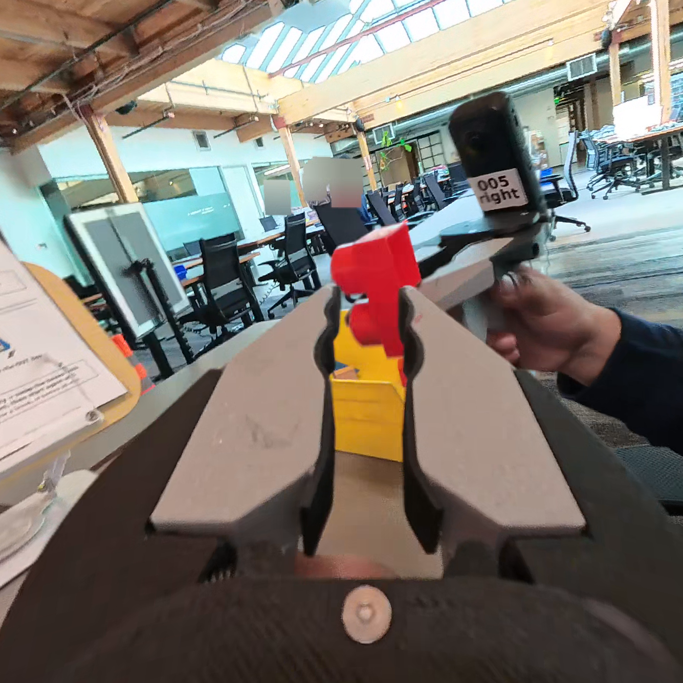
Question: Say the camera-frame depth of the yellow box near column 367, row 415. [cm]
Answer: 41.0 cm

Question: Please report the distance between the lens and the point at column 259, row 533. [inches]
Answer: 2.7 in

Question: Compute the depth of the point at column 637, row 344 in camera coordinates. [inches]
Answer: 11.5 in

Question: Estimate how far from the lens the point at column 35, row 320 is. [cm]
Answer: 50.3 cm

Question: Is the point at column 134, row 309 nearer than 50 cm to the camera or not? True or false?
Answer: false

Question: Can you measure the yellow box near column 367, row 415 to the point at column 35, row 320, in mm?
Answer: 400 mm

